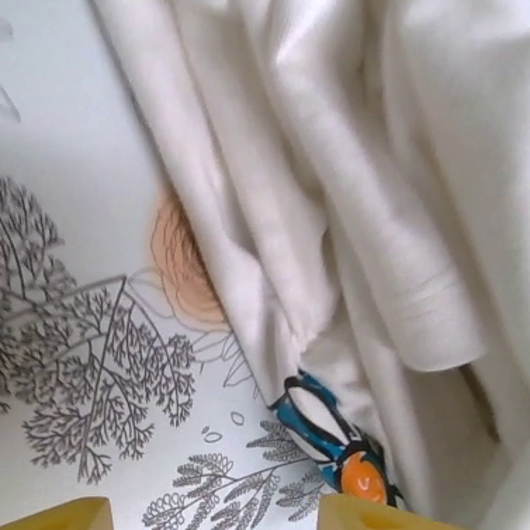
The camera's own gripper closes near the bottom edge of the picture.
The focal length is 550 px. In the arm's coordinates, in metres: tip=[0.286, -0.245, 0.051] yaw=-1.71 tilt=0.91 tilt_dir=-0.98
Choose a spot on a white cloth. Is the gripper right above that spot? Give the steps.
White cloth: pixel (374, 146)
Going straight down, the gripper lands at: (93, 487)
Gap right in the picture ≈ 0.043 m
Gap up in the picture ≈ 0.075 m
Picture right, in the arm's axes = (cos(yaw), sin(yaw)) = (cos(-1.71), sin(-1.71)) = (-0.139, -0.990)
Picture up, in the arm's axes = (-sin(yaw), cos(yaw)) = (0.990, -0.139)
Move = gap right × picture right + gap up × picture up = 0.043 × (-0.139, -0.990) + 0.075 × (0.990, -0.139) = (0.068, -0.053) m
New position = tip + move = (0.286, -0.245) + (0.068, -0.053) = (0.354, -0.298) m
Distance to move = √(0.068² + (-0.053)²) = 0.086 m
Lined up (within 0.02 m)? 0.086 ≥ 0.02, so no
